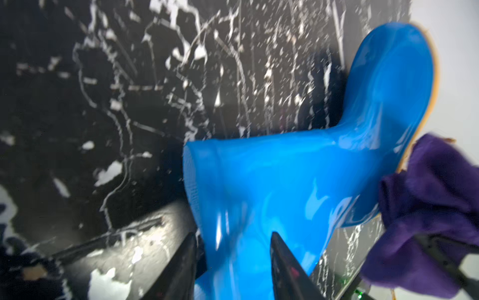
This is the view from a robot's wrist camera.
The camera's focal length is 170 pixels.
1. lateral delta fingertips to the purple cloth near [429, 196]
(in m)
0.174 metres right
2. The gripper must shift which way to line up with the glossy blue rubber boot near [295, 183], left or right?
right
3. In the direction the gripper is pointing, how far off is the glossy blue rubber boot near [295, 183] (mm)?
49 millimetres
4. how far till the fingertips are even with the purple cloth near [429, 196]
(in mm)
52 millimetres
